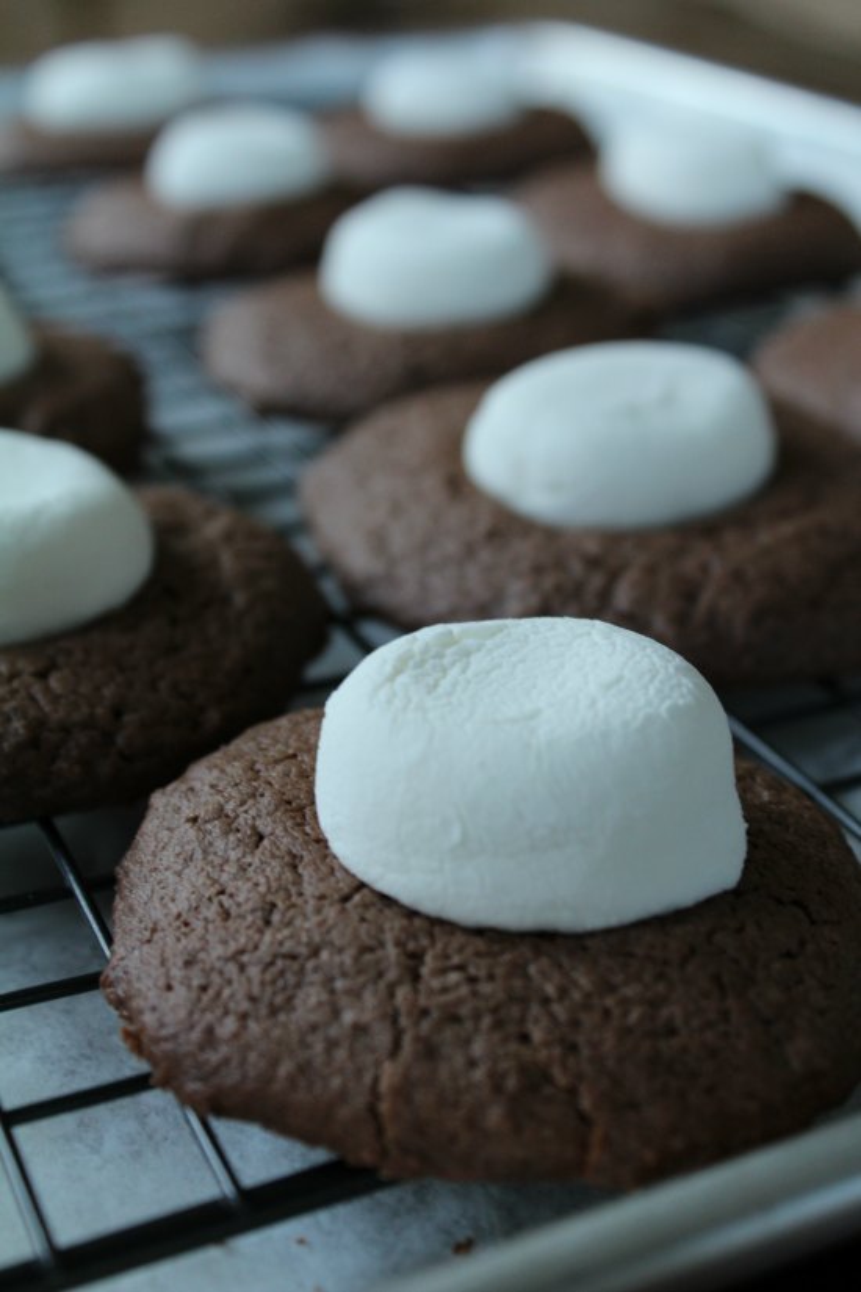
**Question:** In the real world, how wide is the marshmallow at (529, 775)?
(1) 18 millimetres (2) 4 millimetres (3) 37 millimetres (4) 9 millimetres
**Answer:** 3

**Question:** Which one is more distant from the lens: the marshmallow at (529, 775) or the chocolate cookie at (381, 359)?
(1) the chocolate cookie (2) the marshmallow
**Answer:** 1

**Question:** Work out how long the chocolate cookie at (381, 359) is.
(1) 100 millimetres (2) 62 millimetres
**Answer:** 2

